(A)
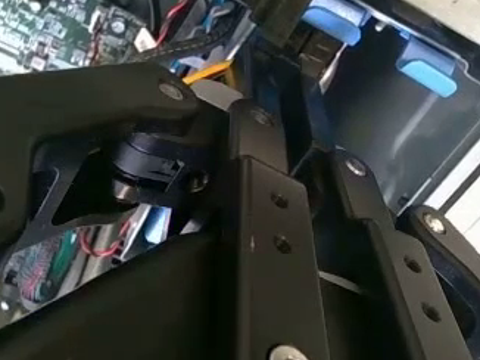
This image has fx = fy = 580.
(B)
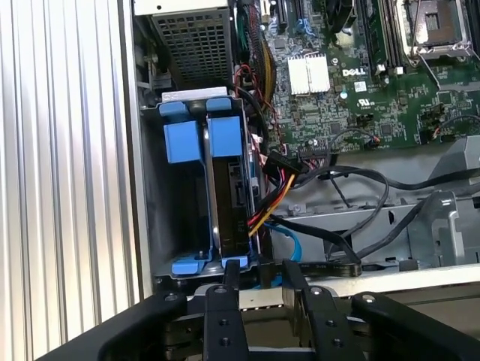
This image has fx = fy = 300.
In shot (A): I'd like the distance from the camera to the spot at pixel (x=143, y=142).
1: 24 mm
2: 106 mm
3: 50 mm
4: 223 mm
2
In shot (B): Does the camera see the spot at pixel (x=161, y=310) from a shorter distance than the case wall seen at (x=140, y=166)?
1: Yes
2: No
1
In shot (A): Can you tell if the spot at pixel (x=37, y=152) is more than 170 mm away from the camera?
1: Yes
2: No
2
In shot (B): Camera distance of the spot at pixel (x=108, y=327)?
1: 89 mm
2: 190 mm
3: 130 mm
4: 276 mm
1
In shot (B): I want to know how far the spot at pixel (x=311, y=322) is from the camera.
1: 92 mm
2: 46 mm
1
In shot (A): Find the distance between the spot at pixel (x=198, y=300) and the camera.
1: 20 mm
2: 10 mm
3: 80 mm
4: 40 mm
3
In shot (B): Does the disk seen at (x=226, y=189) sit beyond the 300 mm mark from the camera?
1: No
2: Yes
1
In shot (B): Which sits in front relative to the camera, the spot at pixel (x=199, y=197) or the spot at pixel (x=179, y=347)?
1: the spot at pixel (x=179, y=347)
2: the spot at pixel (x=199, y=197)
1
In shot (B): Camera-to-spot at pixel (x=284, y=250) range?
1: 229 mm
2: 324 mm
1
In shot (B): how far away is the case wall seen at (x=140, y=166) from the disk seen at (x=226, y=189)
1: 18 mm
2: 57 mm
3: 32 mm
2
